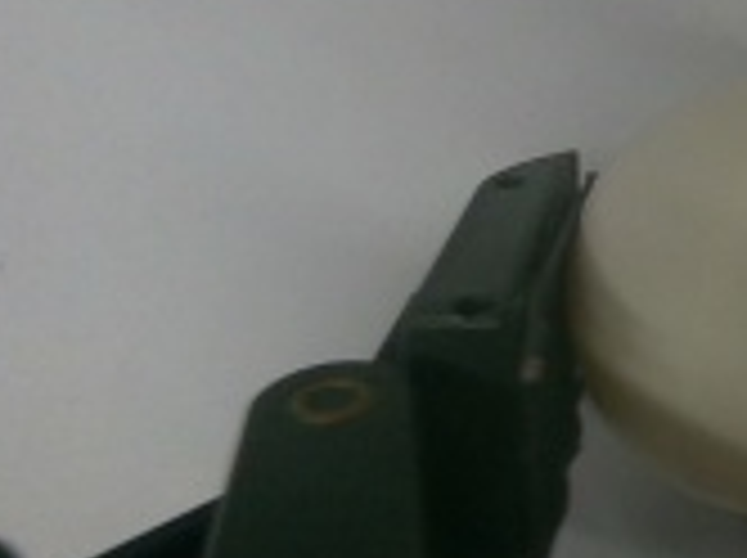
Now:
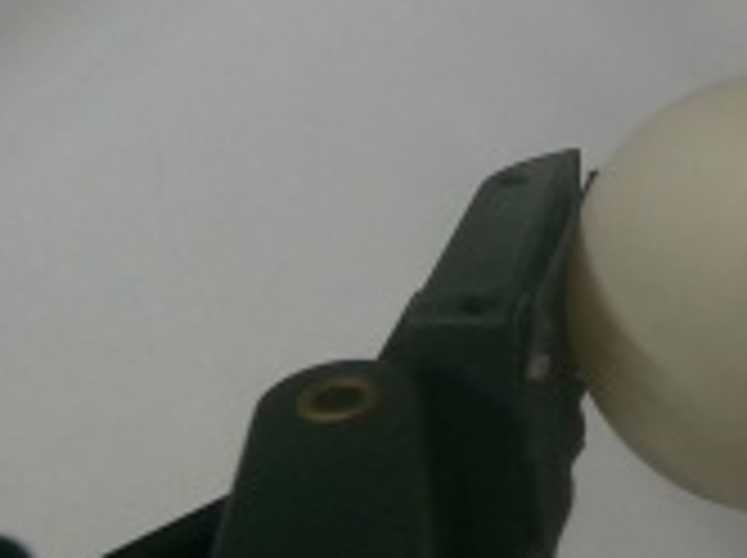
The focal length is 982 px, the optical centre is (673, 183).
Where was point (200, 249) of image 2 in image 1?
out of view
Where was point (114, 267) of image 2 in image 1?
out of view
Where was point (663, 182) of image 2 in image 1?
moved
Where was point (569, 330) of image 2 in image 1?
on the gripper
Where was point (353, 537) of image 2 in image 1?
on the gripper
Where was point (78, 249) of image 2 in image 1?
out of view
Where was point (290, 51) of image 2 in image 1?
out of view
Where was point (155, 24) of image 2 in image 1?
out of view
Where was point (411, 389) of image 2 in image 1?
on the gripper
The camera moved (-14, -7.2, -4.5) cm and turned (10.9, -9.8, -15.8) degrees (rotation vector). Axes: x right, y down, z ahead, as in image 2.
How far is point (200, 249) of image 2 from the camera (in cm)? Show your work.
Match in image 1: out of view, so can't triangulate
Depth by eye ≈ 22.7 cm
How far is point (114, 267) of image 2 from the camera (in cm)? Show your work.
Match in image 1: out of view, so can't triangulate
Depth by eye ≈ 22.7 cm
